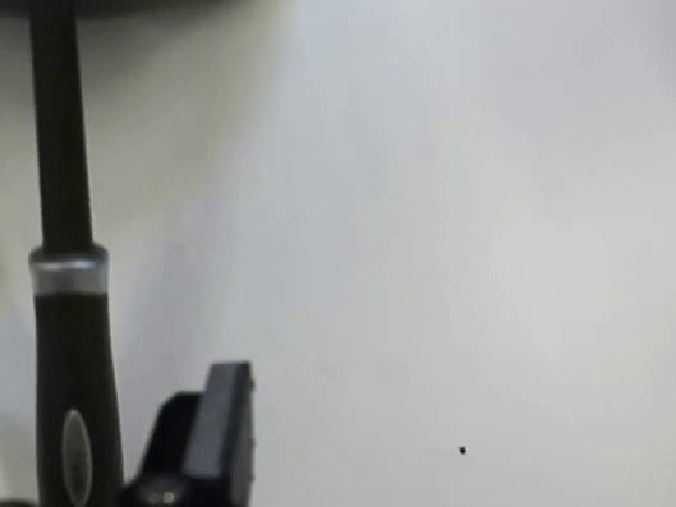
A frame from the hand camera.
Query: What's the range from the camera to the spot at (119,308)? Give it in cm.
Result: Depth: 37.0 cm.
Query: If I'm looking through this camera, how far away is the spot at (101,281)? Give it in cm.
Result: The camera is 30.4 cm from the spot at (101,281).
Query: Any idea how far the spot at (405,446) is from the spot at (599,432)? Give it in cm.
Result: Best guess: 8.5 cm.
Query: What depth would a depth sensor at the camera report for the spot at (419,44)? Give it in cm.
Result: About 41.2 cm from the camera.
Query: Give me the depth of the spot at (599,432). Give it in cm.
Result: Around 39.7 cm.
